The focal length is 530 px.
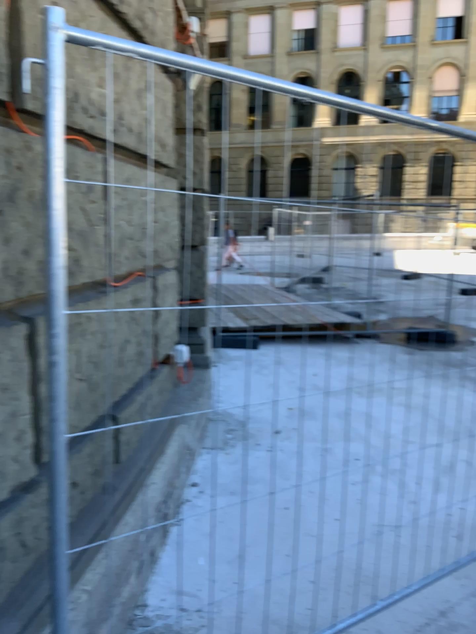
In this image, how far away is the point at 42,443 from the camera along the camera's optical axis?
1.60m

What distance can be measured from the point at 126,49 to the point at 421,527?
2850mm

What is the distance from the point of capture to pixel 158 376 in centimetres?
281

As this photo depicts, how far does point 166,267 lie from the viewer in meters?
2.91

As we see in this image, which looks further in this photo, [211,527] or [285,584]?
[211,527]

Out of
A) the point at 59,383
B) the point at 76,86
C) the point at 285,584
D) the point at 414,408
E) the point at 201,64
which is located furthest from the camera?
the point at 414,408

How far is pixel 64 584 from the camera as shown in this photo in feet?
4.33

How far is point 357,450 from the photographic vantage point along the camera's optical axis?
394 cm

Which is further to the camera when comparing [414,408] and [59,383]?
[414,408]

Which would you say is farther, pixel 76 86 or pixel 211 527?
pixel 211 527

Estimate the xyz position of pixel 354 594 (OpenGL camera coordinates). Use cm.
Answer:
(54, -129, -247)

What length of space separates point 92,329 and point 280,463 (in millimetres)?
2225

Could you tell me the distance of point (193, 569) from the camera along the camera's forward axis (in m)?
2.57

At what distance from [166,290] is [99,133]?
111 centimetres

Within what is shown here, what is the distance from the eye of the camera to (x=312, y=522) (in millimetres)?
3037

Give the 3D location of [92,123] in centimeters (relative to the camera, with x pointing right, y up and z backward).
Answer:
(-51, 66, -185)

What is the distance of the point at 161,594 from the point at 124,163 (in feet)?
6.22

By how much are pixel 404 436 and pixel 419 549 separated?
1.47 metres

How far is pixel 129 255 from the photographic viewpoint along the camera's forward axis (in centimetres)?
229

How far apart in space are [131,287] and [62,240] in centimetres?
119

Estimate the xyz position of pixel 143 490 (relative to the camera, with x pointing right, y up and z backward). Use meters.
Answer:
(-0.45, -0.82, -2.50)

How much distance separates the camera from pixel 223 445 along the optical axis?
3.94 meters

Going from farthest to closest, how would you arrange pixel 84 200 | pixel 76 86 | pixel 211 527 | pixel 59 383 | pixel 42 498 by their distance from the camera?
pixel 211 527, pixel 84 200, pixel 76 86, pixel 42 498, pixel 59 383
